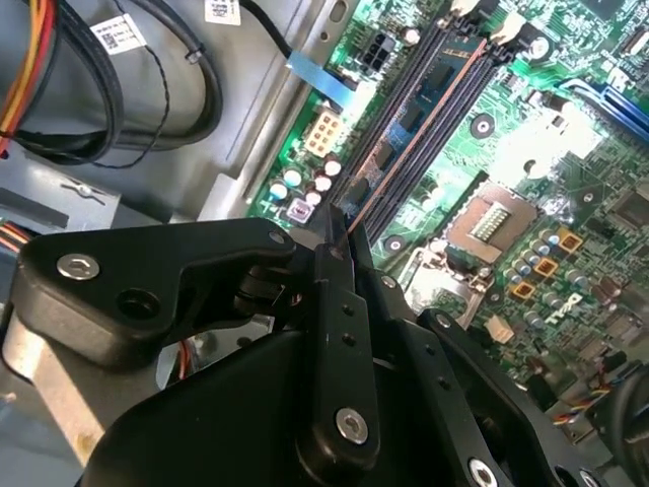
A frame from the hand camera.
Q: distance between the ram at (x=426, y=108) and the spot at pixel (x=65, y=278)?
164 mm
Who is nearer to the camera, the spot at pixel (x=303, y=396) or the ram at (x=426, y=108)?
the spot at pixel (x=303, y=396)
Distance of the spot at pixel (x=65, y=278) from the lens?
65 mm
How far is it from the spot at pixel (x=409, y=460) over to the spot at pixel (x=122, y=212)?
191 mm
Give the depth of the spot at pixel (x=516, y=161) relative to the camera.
204 mm
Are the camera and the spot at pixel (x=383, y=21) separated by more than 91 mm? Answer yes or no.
yes
